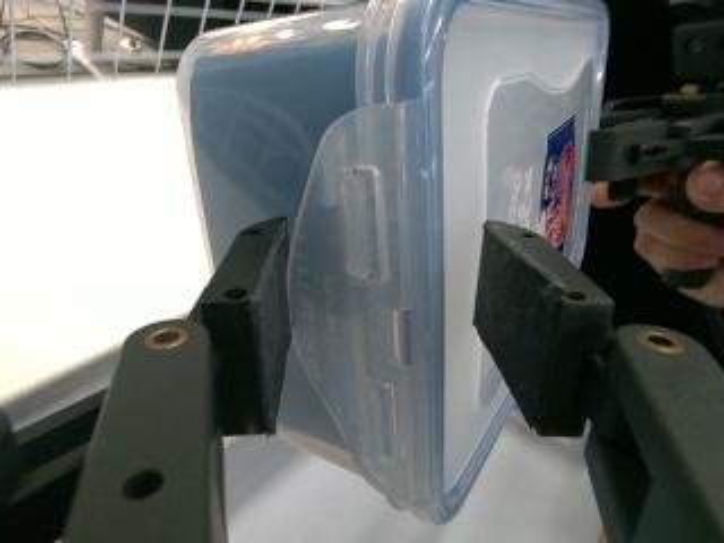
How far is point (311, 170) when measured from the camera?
0.419 ft

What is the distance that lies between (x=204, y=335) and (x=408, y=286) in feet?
0.19

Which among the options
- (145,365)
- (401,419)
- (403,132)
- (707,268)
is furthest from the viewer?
(707,268)

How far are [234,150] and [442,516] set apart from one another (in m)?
0.14

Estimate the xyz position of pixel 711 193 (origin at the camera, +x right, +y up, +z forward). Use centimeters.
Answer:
(16.3, 3.7, 23.1)

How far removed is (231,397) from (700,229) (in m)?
0.28

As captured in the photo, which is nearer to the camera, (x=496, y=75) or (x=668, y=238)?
(x=496, y=75)

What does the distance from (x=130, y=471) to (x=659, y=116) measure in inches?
11.95

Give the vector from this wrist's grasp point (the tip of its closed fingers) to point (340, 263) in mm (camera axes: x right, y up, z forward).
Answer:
(-14, 4, 20)

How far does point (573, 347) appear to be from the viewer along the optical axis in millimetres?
86

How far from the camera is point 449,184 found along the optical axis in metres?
0.13

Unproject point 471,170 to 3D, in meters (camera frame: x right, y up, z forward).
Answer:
(0.034, 0.031, 0.151)

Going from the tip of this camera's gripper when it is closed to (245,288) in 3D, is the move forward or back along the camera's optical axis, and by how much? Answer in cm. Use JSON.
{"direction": "back", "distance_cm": 2.5}

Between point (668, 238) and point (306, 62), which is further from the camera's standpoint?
point (668, 238)

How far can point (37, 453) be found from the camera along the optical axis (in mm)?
68

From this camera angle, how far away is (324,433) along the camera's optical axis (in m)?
0.17

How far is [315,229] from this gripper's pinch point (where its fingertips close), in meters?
0.03

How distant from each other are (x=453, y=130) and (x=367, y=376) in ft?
0.24

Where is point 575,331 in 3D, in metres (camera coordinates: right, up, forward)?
(0.037, -0.010, 0.085)

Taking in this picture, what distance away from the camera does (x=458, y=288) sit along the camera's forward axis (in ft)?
0.51

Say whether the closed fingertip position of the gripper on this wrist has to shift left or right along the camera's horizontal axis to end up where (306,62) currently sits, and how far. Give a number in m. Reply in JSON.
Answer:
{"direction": "left", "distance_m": 0.021}

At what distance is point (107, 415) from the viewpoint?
0.200ft

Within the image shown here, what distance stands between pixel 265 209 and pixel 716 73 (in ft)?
0.83

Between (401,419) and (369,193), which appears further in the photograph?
(401,419)

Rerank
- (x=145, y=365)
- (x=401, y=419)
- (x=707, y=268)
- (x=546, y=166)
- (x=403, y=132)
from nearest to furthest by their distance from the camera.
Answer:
(x=145, y=365), (x=403, y=132), (x=401, y=419), (x=546, y=166), (x=707, y=268)

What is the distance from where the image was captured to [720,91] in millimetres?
258

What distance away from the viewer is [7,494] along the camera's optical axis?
0.06 meters
